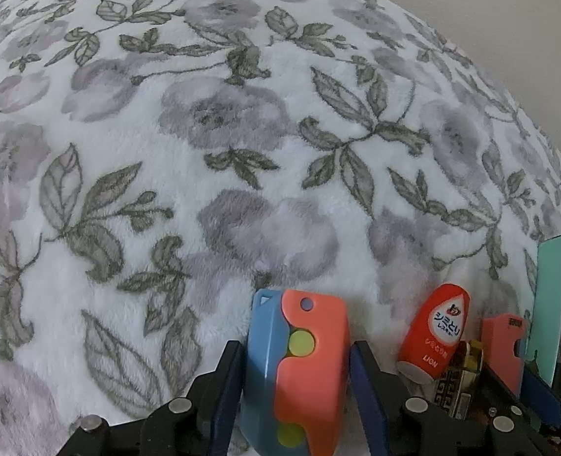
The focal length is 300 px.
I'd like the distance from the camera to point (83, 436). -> 5.1cm
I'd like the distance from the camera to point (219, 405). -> 7.3cm
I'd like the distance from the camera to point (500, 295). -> 16.6cm
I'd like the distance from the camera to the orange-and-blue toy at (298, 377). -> 10.2cm
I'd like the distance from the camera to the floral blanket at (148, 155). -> 14.2cm
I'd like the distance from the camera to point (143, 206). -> 13.2cm
